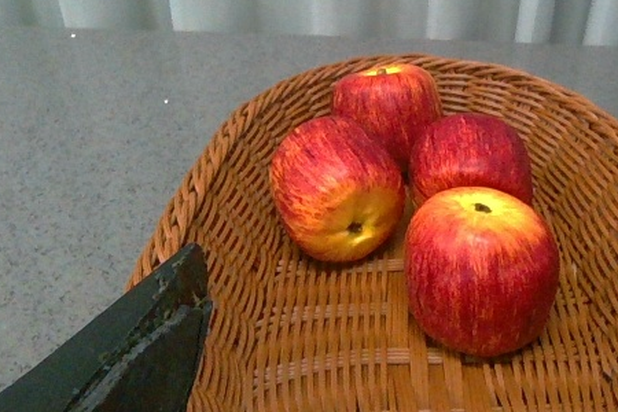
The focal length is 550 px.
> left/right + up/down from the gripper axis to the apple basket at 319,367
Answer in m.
It's 0.03 m to the left and 0.14 m down.
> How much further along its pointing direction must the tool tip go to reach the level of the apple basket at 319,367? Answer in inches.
3 in.
